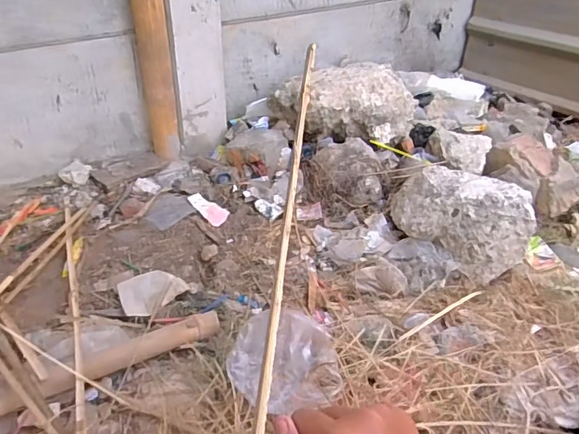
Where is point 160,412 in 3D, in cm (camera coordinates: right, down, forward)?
(-23.4, 35.1, 88.8)

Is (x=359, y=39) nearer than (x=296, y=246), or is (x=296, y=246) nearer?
(x=296, y=246)

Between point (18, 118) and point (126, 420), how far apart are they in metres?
0.897

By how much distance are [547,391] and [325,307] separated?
1.563 feet

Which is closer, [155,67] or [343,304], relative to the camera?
[343,304]

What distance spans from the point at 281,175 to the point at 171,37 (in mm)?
531

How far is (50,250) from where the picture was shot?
1.207 metres

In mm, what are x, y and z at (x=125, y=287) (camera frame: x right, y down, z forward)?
(-371, 158, 1090)

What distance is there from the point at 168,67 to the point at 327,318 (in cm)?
87.8

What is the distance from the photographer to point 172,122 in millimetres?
1510

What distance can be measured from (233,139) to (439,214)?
75.4cm

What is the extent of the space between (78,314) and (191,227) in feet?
1.254

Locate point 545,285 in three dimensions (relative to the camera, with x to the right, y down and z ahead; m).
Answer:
(0.640, 0.170, 1.185)

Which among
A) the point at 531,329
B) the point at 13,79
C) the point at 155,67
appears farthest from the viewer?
the point at 155,67

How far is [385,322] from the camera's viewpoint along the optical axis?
3.444ft

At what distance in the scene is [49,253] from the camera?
3.929ft

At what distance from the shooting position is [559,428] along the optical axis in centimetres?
90.1

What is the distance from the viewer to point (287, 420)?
0.338 metres

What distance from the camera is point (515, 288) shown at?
118.0 cm

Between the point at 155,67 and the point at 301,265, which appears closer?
the point at 301,265

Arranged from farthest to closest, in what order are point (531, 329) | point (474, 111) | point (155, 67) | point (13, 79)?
1. point (474, 111)
2. point (155, 67)
3. point (13, 79)
4. point (531, 329)

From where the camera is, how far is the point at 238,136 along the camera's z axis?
1.593 meters

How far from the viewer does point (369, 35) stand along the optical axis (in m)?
1.834
